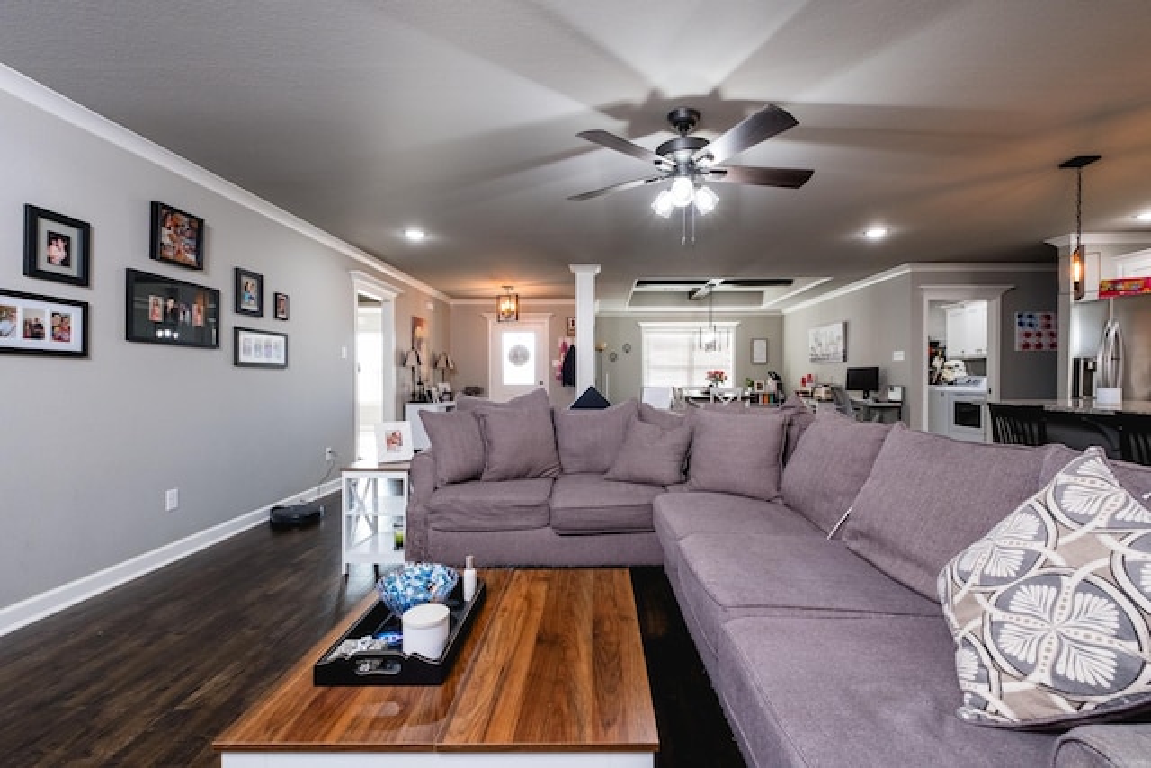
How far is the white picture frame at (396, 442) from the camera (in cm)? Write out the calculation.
Edge pixels: (394, 421), (394, 463)
Real size ≈ 24.5 cm
Apparent size = 463 - 421 = 42 px
Focal length ≈ 520 px
Distance = focal length * real size / apparent size = 520 * 24.5 / 42 = 303.3 cm
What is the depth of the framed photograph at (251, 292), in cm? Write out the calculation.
Edge pixels: (248, 270), (248, 316)
Real size ≈ 34.1 cm
Apparent size = 316 - 270 = 46 px
Distance = focal length * real size / apparent size = 520 * 34.1 / 46 = 385.5 cm
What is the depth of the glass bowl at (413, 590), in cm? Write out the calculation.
Edge pixels: (380, 598), (459, 573)
Real size ≈ 23.7 cm
Apparent size = sqrt((459 - 380)^2 + (598 - 573)^2) = 83 px
Distance = focal length * real size / apparent size = 520 * 23.7 / 83 = 148.5 cm
